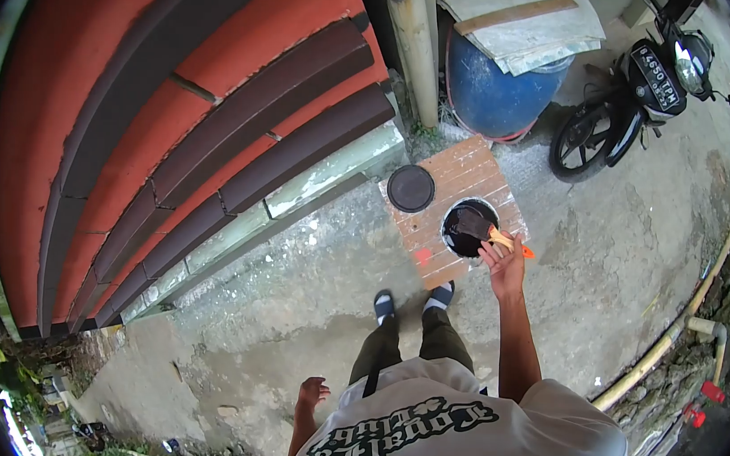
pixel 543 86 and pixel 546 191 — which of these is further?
pixel 546 191

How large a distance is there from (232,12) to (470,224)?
22.97 inches

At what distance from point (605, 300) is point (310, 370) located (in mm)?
1938

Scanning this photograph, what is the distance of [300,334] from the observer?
1.61 m

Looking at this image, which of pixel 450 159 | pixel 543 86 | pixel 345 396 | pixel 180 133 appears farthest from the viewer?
pixel 450 159

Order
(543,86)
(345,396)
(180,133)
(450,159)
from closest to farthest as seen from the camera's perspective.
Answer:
(180,133), (345,396), (543,86), (450,159)

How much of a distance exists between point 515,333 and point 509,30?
2.566 feet

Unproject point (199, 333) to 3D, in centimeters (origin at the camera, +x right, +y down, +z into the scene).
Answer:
(-135.0, 87.4, 183.3)

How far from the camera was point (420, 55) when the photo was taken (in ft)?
2.19

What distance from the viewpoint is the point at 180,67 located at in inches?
10.98

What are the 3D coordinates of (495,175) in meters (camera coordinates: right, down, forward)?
(0.492, -0.193, 0.936)

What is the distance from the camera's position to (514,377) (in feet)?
1.29

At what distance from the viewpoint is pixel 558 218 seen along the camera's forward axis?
4.141 ft

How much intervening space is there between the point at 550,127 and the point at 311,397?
1.75 m

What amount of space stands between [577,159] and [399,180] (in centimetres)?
118.2

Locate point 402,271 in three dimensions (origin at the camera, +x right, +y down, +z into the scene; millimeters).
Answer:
(205, 235, 1471)

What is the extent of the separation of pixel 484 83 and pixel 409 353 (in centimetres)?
139.8

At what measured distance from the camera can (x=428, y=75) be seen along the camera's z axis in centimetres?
78.9

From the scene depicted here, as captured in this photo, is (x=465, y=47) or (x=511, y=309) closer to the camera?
(x=511, y=309)

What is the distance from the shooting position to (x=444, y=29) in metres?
0.86

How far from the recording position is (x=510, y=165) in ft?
4.36

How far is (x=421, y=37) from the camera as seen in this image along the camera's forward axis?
0.58 m
